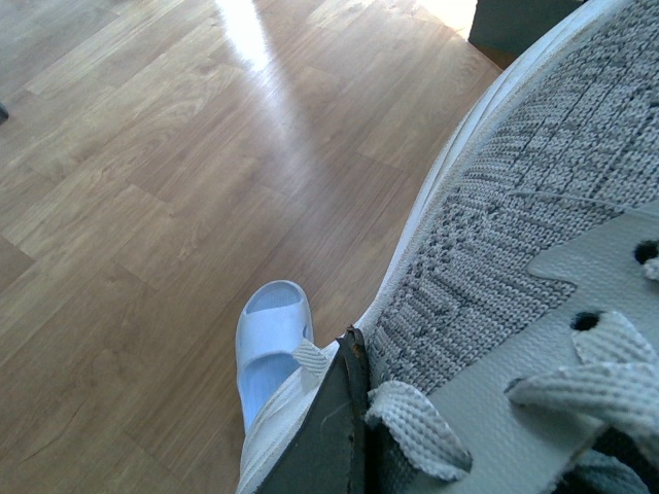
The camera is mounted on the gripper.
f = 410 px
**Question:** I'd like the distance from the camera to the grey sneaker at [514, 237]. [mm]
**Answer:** about 79 millimetres

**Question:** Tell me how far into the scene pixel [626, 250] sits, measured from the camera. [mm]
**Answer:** about 66 millimetres

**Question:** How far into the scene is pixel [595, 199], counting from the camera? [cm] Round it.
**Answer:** about 7 centimetres

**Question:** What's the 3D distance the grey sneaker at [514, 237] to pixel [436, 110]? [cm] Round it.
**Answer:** about 71 centimetres

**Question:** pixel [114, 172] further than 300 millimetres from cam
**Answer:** yep

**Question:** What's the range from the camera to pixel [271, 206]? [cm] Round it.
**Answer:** about 66 centimetres

